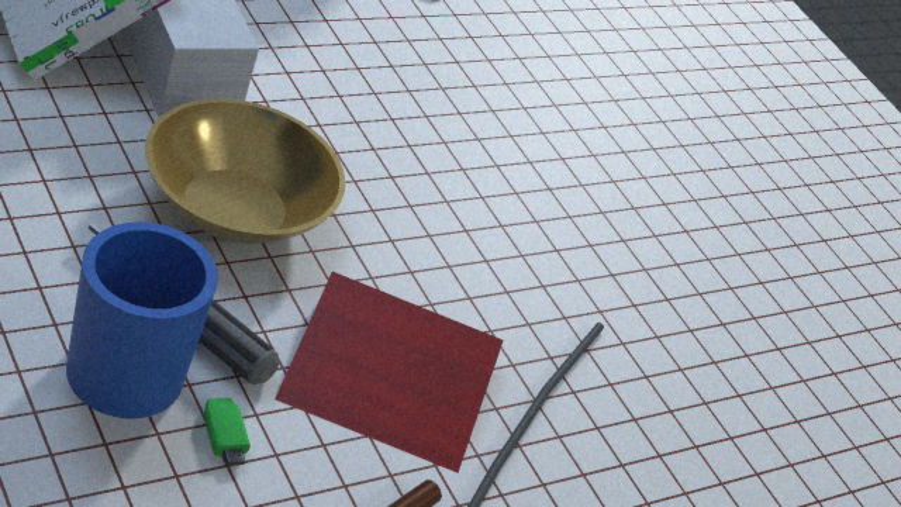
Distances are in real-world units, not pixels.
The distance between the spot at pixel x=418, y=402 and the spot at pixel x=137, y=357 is 13 cm.
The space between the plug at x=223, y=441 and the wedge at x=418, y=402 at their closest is 2 cm.
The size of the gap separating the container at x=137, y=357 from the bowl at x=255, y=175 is 5 cm.
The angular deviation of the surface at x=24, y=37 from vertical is 51 degrees.
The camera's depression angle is 40 degrees.
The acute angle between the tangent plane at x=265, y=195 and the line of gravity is 90 degrees.
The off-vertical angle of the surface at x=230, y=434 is 90 degrees.
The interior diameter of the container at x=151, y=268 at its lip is 4 cm.
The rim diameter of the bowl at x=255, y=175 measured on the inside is 9 cm.
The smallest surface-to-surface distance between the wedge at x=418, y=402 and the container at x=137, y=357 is 4 cm.
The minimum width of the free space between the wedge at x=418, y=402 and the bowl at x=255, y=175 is 2 cm.
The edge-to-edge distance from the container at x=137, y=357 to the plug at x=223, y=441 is 1 cm.
